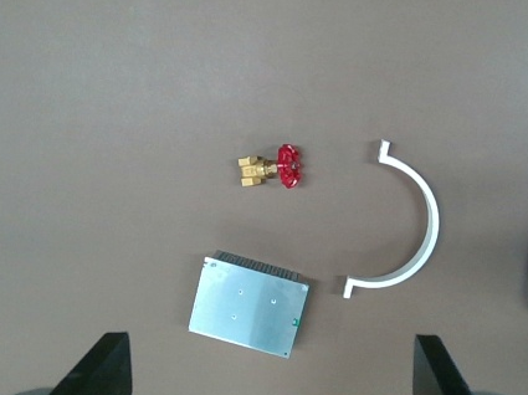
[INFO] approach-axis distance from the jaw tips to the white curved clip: 41.3 centimetres
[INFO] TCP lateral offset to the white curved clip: 15.3 centimetres to the right
